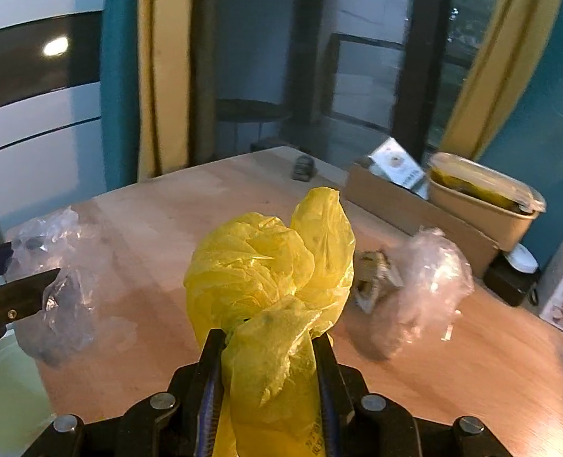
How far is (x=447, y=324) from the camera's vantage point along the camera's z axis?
0.276 meters

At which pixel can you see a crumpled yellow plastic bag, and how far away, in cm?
(270, 279), 13.1 cm

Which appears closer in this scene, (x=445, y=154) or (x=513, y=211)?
(x=513, y=211)

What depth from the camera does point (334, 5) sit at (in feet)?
2.068

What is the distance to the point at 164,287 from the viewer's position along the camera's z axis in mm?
311

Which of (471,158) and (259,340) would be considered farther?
(471,158)

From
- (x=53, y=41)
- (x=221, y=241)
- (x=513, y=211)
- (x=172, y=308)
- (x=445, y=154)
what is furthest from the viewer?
(x=53, y=41)

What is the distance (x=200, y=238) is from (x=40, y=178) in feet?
2.647

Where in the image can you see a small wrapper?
[371, 273]

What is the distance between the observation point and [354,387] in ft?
0.274

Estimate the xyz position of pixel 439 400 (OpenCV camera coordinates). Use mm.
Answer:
(140, 146, 232)

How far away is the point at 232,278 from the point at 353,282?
24.2 cm

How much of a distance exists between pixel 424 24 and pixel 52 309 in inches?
24.94

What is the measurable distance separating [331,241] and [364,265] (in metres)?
0.196

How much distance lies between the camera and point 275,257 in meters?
0.138

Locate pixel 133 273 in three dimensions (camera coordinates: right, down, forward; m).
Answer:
(-0.157, 0.046, 0.320)

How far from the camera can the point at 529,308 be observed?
0.348m

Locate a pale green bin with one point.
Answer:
(0, 406)

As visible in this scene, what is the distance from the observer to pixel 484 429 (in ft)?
0.190

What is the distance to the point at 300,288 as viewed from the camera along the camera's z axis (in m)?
0.134
